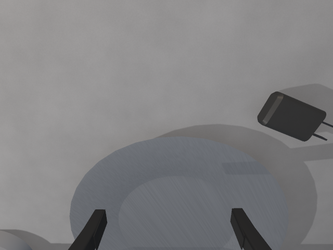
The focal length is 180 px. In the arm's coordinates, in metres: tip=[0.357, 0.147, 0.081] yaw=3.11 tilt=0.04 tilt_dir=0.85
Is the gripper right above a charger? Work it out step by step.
Charger: at (291, 116)
Where the gripper would land: (169, 174)
Offset right in the image: about 0.103 m
Offset up in the image: about 0.068 m
Image right, in the arm's axes = (cos(yaw), sin(yaw)) = (cos(3.11), sin(3.11)) = (-1.000, 0.032)
Image up, in the arm's axes = (-sin(yaw), cos(yaw)) = (-0.032, -1.000)
Move = offset right * image right + offset up * image up = 0.103 * (-1.000, 0.032) + 0.068 * (-0.032, -1.000) = (-0.105, -0.065) m
Target = tip + move = (0.357, 0.147) + (-0.105, -0.065) = (0.252, 0.082) m
Distance to move = sqrt((-0.105)^2 + (-0.065)^2) = 0.123 m
Lined up (within 0.02 m)? 0.123 >= 0.02, so no
